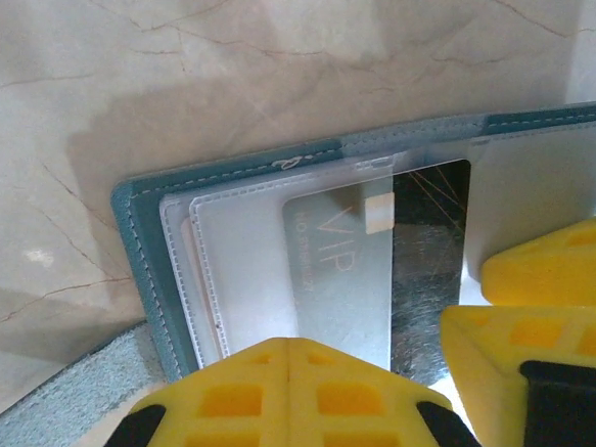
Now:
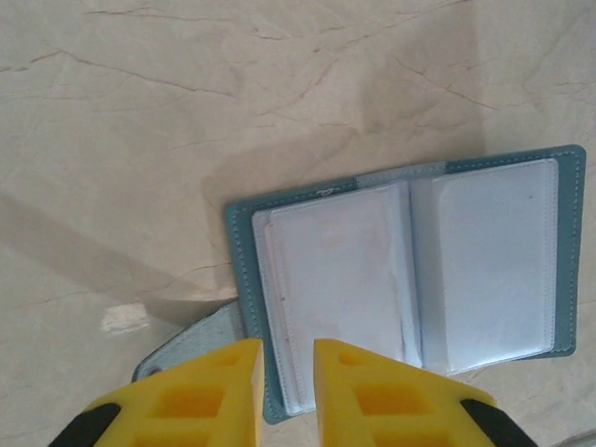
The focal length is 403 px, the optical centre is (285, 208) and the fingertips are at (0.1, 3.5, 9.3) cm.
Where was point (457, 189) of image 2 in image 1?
[501, 158]
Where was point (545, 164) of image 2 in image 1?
out of view
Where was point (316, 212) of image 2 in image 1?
[271, 196]
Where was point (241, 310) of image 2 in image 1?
[152, 338]
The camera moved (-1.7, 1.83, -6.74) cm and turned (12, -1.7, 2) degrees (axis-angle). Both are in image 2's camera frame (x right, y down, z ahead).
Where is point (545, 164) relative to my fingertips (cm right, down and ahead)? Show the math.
In image 1: out of view, so can't triangulate
Depth ≈ 17.2 cm
Right of the camera = (x − centre x) × depth / focal length = (545 − 285) × 17.2 / 403 = 11.1 cm
Down from the camera = (y − centre y) × depth / focal length = (164 − 208) × 17.2 / 403 = -1.9 cm
Offset = (right, down, depth) − fingertips = (11.1, -1.9, 17.2) − (0.1, 3.5, 9.3) = (11.0, -5.4, 7.9) cm
Is that point where the fingertips would close? no
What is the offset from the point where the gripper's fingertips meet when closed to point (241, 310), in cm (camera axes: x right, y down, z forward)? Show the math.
In image 1: (152, 338)
Lens distortion: small
Without the rotation = (152, 338) rotated by (-12, 1.7, -2) degrees = (159, 443)
Disparity in y = 443 − 310 = 133 px
Pixels from centre = 443 − 208 = 235 px
Depth = (focal length × move down − pixels from centre × move ahead) / disparity = (403 × 1.83 − 235 × (-6.74)) / 133 = (737.49 − (-1583.9)) / 133 = 2321.39 / 133 = 17.5 cm
Right of the camera = (x − centre x) × depth / focal length = (241 − 285) × 17.5 / 403 = -1.9 cm
Down from the camera = (y − centre y) × depth / focal length = (310 − 208) × 17.5 / 403 = 4.4 cm
Offset = (right, down, depth) − fingertips = (-1.9, 4.4, 17.5) − (0.1, 3.5, 9.3) = (-2.0, 0.9, 8.2) cm
Is that point where the fingertips would close? no
